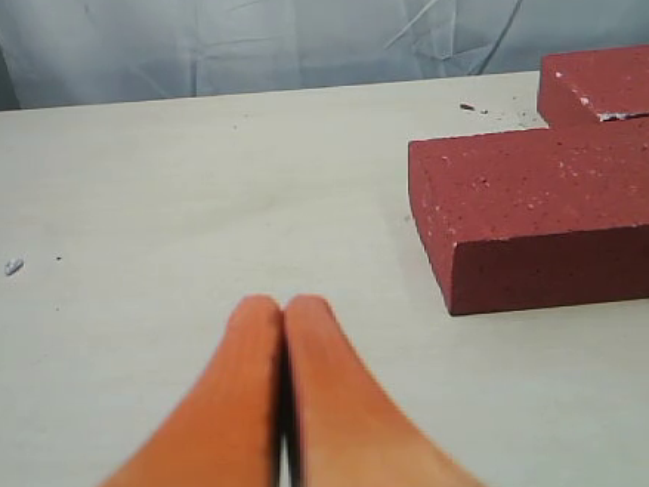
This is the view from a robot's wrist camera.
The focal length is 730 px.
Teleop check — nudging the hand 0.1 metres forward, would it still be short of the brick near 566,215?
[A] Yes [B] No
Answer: [A] Yes
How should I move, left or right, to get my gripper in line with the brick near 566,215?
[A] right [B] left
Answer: [A] right
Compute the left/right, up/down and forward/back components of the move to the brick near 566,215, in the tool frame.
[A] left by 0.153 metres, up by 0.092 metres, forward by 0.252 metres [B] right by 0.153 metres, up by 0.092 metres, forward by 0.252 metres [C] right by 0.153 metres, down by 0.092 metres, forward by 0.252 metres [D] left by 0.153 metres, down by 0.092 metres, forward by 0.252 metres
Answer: [C] right by 0.153 metres, down by 0.092 metres, forward by 0.252 metres
